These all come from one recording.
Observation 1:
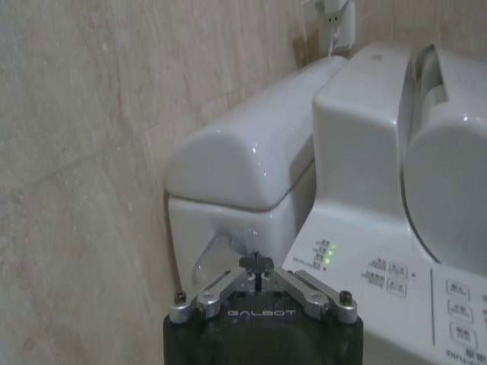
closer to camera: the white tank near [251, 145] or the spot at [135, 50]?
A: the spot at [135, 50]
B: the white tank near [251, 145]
B
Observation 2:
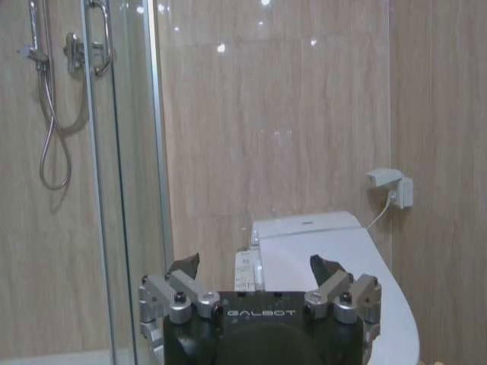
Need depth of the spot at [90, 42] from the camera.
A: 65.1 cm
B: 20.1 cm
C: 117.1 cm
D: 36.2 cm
A
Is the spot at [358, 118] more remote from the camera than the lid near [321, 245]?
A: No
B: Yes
B
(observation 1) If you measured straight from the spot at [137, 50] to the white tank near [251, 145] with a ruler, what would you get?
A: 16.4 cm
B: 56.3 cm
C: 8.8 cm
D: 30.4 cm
A
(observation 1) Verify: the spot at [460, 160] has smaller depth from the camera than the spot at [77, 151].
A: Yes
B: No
A
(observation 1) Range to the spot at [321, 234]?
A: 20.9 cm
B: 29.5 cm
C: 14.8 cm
A
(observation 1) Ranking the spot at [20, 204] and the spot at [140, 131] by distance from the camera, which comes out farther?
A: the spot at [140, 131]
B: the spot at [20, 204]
A
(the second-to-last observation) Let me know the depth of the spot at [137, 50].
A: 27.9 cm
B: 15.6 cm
A
